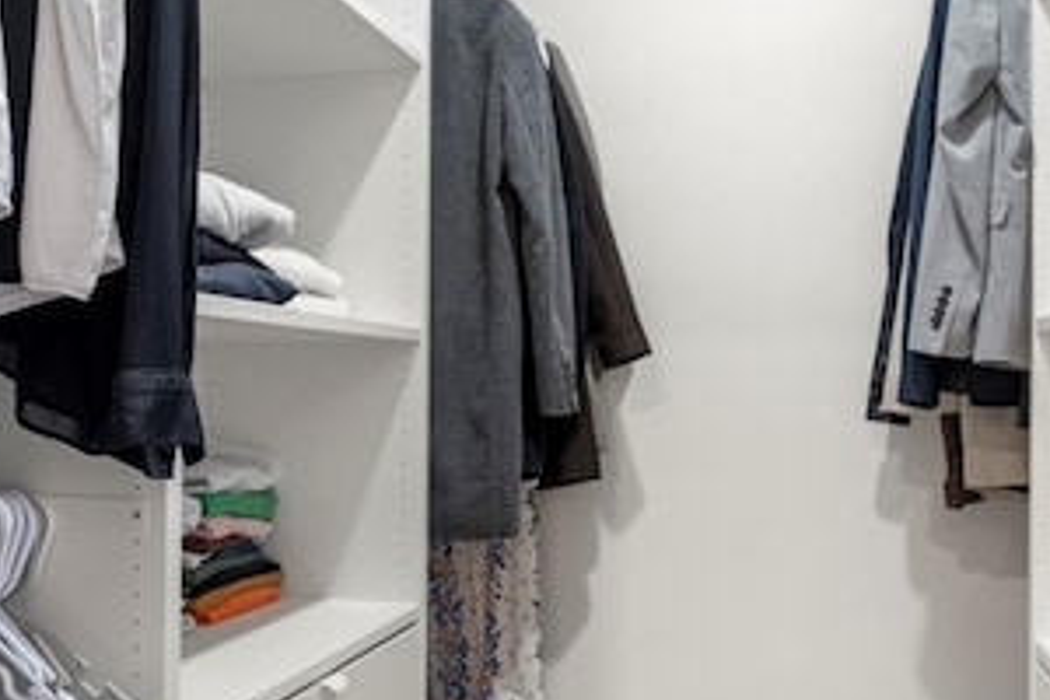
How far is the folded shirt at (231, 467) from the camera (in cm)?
136.3
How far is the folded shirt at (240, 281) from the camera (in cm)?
108.6
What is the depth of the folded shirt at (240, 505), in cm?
136.3
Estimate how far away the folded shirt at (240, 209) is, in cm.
114.7
